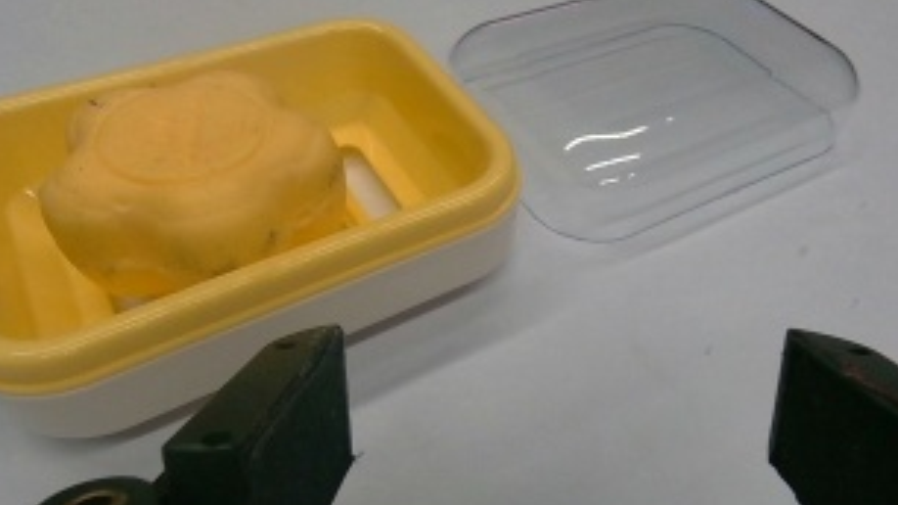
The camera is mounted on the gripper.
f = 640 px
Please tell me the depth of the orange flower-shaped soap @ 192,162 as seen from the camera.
About 136 mm

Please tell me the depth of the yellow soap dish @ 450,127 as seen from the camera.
About 176 mm

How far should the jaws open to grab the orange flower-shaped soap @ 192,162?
About 62 mm

